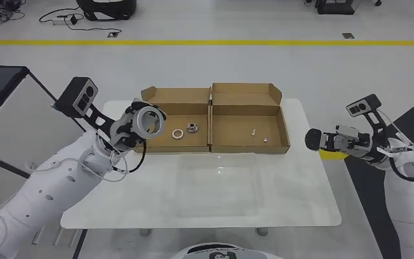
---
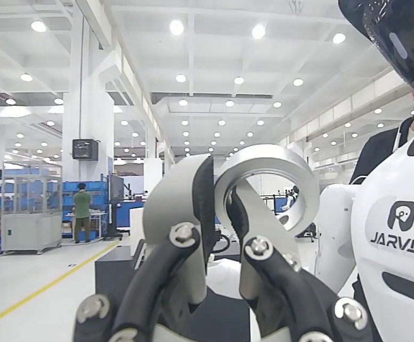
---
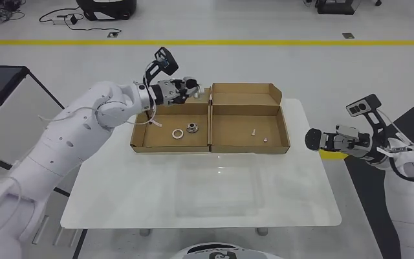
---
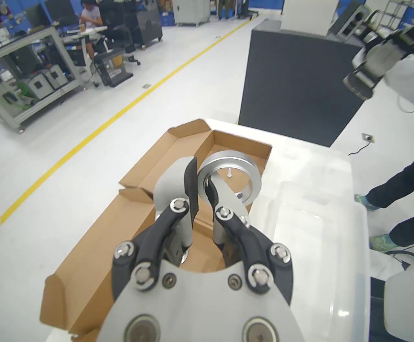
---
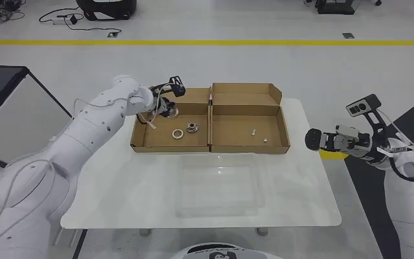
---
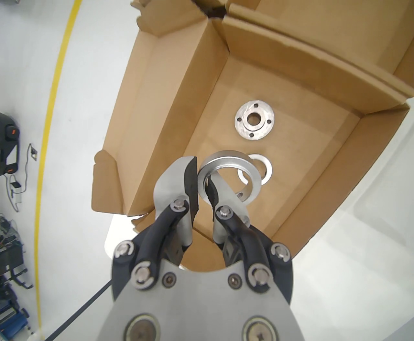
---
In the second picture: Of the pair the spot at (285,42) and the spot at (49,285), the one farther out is the spot at (285,42).
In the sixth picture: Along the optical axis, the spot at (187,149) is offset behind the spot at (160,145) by 5 cm.
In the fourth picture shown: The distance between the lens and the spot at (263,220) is 43 cm.
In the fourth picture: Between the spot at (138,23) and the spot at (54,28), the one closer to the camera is the spot at (54,28).
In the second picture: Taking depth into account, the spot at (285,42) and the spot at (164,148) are 462 cm apart.
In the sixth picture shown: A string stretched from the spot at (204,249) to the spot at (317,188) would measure 20 cm.
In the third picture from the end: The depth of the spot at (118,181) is 136 cm.
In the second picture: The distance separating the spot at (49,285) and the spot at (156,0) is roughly 519 cm.
